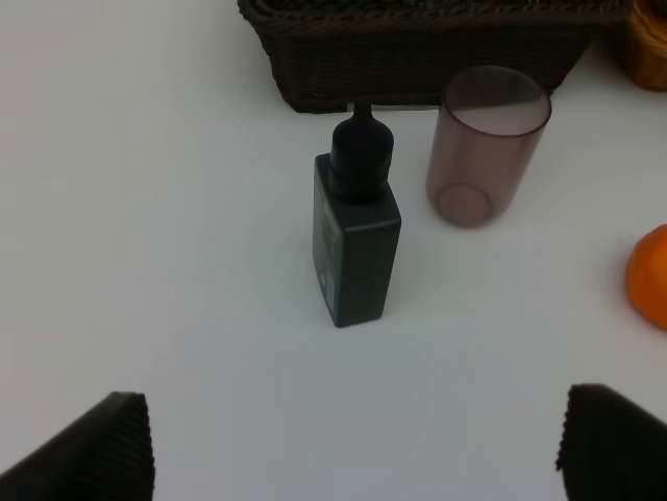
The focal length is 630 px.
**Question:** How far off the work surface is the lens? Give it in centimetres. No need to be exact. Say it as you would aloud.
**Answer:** thirty-six centimetres

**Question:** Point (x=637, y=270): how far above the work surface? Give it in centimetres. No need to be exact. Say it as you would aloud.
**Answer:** three centimetres

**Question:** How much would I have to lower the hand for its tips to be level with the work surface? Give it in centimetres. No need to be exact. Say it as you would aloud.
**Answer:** twenty-four centimetres

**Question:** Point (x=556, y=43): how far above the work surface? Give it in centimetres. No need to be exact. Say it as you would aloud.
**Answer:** seven centimetres

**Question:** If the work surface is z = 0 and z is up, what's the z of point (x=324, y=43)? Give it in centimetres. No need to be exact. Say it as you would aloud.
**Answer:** eight centimetres

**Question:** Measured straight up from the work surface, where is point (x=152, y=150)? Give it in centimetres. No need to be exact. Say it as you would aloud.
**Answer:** zero centimetres

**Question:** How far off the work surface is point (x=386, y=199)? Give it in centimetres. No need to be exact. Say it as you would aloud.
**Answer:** ten centimetres

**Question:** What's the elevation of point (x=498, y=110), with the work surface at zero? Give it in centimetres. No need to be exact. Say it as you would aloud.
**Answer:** nine centimetres

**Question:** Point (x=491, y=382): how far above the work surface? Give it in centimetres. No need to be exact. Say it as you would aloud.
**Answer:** zero centimetres

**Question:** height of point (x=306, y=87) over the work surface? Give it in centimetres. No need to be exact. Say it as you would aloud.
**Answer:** four centimetres

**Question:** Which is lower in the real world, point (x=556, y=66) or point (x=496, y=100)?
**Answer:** point (x=556, y=66)

